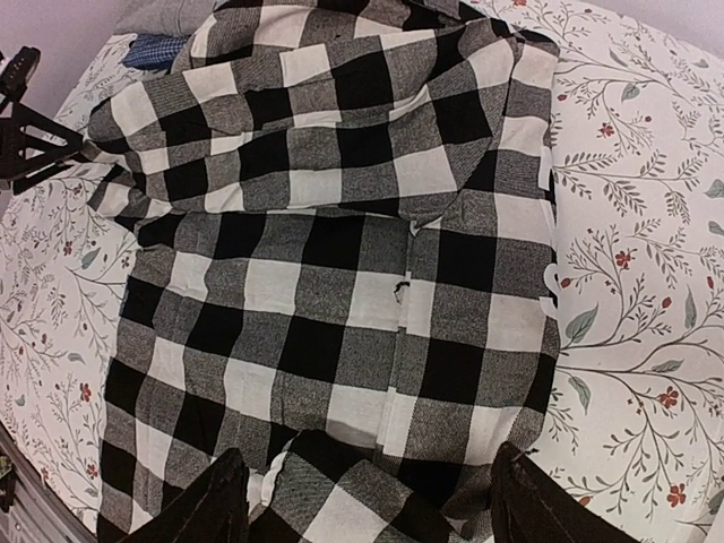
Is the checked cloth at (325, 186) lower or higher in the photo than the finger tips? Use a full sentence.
The checked cloth at (325, 186) is higher in the photo.
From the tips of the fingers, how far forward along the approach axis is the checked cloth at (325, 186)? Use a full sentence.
To be level with the checked cloth at (325, 186), the gripper must still advance 21.2 cm.
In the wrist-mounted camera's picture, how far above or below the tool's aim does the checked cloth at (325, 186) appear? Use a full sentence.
In the eye-in-hand camera, the up/down gap between the gripper's aim and the checked cloth at (325, 186) is 2.5 cm up.
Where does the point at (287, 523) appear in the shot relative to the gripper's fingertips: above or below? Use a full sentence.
In the shot, the point at (287, 523) is below the gripper's fingertips.
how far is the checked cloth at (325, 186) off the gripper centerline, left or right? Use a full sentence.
To be in line with the checked cloth at (325, 186), the fingertips should slide 2.8 cm left.
